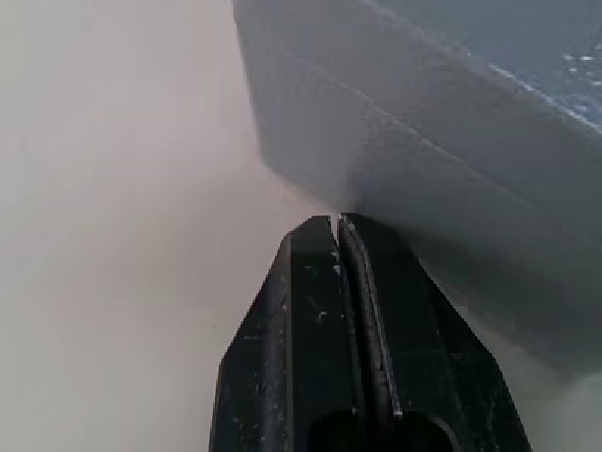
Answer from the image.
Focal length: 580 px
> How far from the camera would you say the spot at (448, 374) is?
Roughly 6.3 cm from the viewpoint.
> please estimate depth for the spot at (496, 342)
That's 9.4 cm.
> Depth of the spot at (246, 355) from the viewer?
Approximately 6.5 cm.
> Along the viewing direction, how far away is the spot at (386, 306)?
I'd say 6.9 cm.
